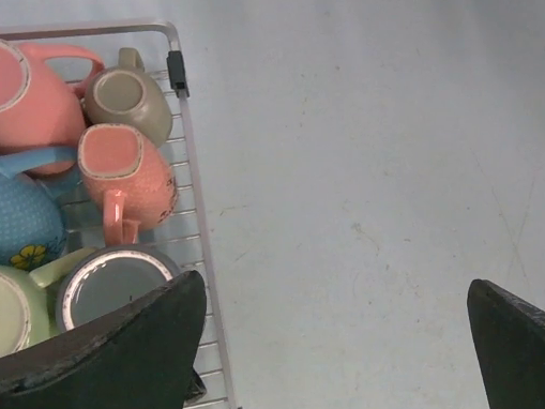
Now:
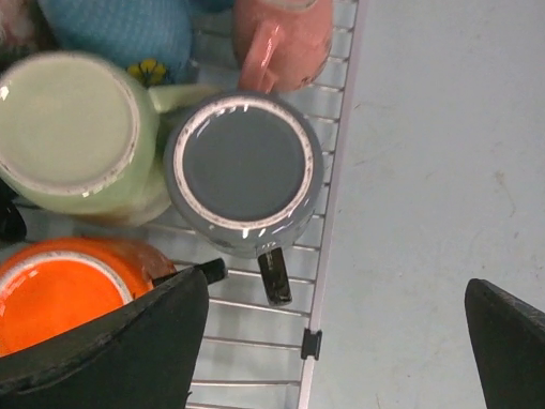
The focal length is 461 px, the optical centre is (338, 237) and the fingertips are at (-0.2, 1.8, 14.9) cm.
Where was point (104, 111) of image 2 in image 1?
out of view
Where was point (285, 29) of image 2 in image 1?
[125, 190]
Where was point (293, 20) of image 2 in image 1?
[128, 183]
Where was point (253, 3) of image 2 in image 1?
[93, 181]
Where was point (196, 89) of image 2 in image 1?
[73, 255]
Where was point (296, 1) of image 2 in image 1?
[124, 169]
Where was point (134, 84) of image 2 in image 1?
[16, 274]
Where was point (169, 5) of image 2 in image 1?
[31, 201]
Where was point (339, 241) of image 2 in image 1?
[242, 327]
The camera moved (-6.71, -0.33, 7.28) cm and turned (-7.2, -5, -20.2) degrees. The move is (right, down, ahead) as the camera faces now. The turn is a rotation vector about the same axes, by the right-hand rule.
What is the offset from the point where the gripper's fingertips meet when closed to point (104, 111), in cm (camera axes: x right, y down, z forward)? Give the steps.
In image 1: out of view, so can't triangulate
Depth ≈ 22.9 cm
Right of the camera = (x - centre x) × depth / focal length = (104 - 338) × 22.9 / 461 = -11.6 cm
Down from the camera = (y - centre y) × depth / focal length = (111 - 237) × 22.9 / 461 = -6.3 cm
From the fingertips = (right, down, depth) - fingertips = (-11.6, -6.3, 22.9) - (-0.2, 1.8, 14.9) = (-11.4, -8.1, 8.0) cm
Between the fingers? no
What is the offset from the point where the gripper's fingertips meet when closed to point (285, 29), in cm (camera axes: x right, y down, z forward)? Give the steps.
In image 1: (125, 190)
Lens distortion: small
With the camera's turn undone = (125, 190) rotated by (7.2, 5, 20.2) degrees = (205, 70)
Parallax in x = 205 - 285 = -80 px
Pixels from centre = 205 - 338 = -133 px
Depth = (focal length × move right - pixels from centre × move ahead) / parallax = (461 × (-6.71) - (-133) × 7.28) / (-80) = (-3093.31 - (-968.24)) / (-80) = -2125.07 / (-80) = 26.6 cm
Right of the camera = (x - centre x) × depth / focal length = (285 - 338) × 26.6 / 461 = -3.1 cm
Down from the camera = (y - centre y) × depth / focal length = (29 - 237) × 26.6 / 461 = -12.0 cm
From the fingertips = (right, down, depth) - fingertips = (-3.1, -12.0, 26.6) - (-0.2, 1.8, 14.9) = (-2.9, -13.8, 11.7) cm
Between the fingers? no
